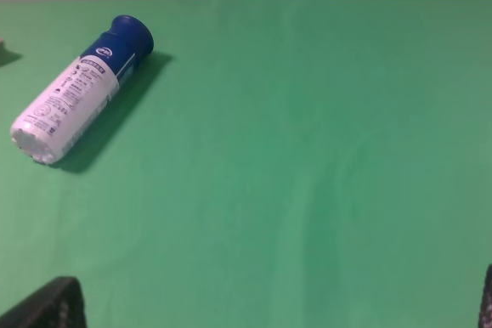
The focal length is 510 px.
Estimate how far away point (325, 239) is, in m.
0.402
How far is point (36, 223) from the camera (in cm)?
42.3
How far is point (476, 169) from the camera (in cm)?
44.4
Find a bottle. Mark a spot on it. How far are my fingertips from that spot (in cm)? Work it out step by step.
Where the fingertips would meet: at (280, 297), depth ≈ 12.0 cm
Bottle: at (79, 87), depth ≈ 46.3 cm
Ahead = object depth - fingertip depth = 46.3 - 12.0 = 34.3 cm
Right of the fingertips ≈ -16.7 cm
Down from the fingertips ≈ -10.2 cm
Distance = sqrt(ahead^2 + right^2 + down^2) = sqrt(34.3^2 + (-16.7)^2 + (-10.2)^2) = 39.5 cm
